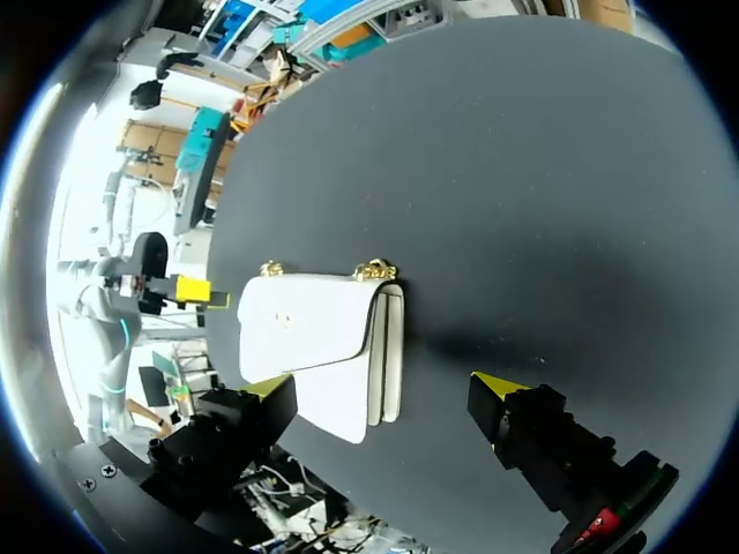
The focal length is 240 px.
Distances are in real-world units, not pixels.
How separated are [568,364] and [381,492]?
9.61 inches

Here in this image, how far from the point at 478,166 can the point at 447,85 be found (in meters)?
0.12

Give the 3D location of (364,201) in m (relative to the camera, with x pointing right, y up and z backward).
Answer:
(-0.018, 0.088, -0.243)

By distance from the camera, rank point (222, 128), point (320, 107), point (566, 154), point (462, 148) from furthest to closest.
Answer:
point (222, 128) > point (320, 107) > point (462, 148) > point (566, 154)

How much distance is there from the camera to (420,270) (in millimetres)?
202

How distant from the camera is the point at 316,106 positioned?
31.8 cm

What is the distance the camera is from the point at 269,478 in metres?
0.82

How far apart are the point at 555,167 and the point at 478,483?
0.27 meters

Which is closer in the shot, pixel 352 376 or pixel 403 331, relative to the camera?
pixel 352 376

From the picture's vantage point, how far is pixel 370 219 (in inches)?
9.32

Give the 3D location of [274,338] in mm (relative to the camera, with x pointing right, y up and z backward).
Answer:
(-106, -52, -223)

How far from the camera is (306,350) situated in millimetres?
195

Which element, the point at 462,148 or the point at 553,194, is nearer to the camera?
the point at 553,194

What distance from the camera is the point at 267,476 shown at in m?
0.83

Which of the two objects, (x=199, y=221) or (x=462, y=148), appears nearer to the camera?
(x=462, y=148)

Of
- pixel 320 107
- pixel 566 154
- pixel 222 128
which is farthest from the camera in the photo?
pixel 222 128

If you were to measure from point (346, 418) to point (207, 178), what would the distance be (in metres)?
1.38

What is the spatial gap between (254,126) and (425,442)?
75.6 cm

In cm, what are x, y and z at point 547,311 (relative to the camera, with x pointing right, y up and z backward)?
(11.6, -1.7, -14.1)

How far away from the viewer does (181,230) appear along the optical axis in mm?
1117

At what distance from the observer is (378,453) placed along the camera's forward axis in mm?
218

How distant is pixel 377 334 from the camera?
178mm

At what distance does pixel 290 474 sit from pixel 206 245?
92.53 inches
